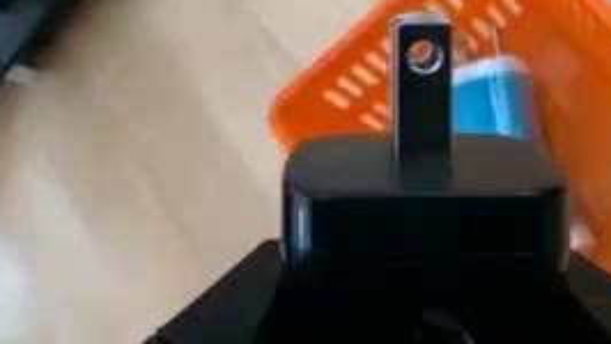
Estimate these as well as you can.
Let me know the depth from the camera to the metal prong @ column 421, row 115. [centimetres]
Looks like 9.2 cm.

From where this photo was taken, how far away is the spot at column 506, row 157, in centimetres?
9.1 cm or so.

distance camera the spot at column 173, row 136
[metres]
Estimated at 0.371 m.

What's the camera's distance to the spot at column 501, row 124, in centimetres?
It's about 24.4 cm away.

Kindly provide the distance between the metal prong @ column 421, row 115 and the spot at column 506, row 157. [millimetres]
That's roughly 12 mm.

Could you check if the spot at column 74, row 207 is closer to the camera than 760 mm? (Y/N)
Y

